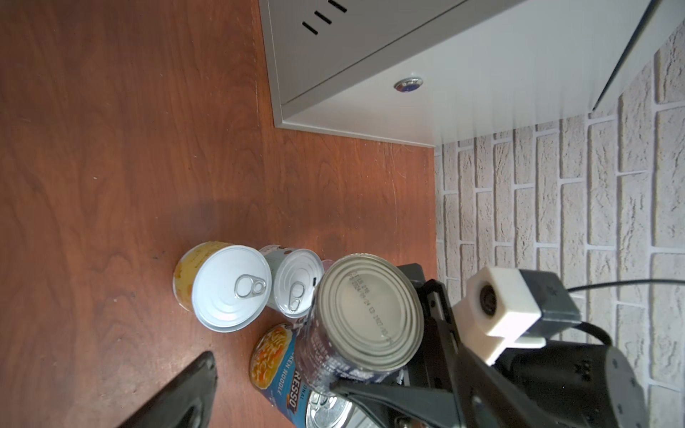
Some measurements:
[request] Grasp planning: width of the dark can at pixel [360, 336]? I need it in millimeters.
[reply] roughly 72 mm
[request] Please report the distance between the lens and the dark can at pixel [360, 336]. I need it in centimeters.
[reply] roughly 15.1 cm
